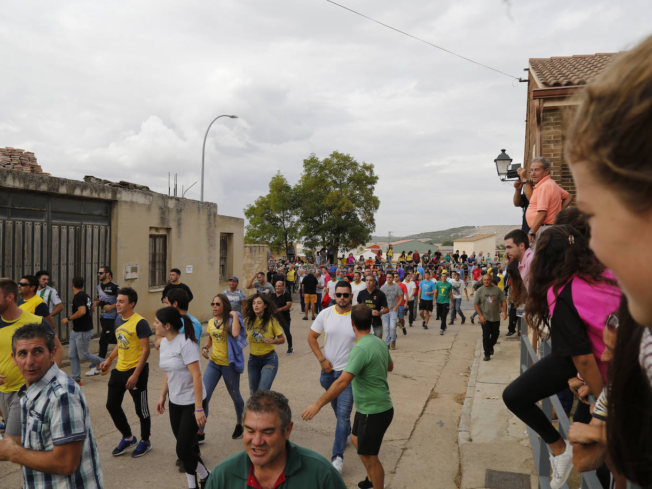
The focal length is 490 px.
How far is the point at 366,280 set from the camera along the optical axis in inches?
399

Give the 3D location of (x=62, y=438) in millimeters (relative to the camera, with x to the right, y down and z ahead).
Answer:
(-1494, 1102, 2785)

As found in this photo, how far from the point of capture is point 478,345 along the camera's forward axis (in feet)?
42.1

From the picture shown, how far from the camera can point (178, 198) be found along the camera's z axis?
572 inches

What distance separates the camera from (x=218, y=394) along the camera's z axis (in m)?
8.24

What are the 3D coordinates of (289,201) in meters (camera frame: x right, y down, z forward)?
(-2.96, -3.49, 40.13)

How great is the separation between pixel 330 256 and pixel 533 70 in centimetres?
2854

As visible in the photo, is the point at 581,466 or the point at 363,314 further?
the point at 363,314

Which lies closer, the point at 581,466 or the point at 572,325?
the point at 581,466

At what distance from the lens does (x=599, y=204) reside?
2.17ft

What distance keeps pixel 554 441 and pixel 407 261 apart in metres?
32.7

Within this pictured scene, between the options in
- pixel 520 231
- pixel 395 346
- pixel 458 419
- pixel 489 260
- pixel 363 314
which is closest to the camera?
pixel 520 231

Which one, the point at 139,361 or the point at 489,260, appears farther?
the point at 489,260

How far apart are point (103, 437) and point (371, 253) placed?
166 feet

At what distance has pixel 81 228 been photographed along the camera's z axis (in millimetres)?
11471

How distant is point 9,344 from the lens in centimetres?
487

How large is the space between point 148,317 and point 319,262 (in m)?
23.6

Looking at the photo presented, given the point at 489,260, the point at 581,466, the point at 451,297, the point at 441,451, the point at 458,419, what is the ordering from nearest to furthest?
1. the point at 581,466
2. the point at 441,451
3. the point at 458,419
4. the point at 451,297
5. the point at 489,260

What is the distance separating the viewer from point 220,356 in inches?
247

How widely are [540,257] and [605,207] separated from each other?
2148mm

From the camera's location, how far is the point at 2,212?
9.67 metres

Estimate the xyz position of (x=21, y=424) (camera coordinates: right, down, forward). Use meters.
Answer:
(-2.01, 1.19, 3.24)

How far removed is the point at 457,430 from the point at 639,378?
6.36m
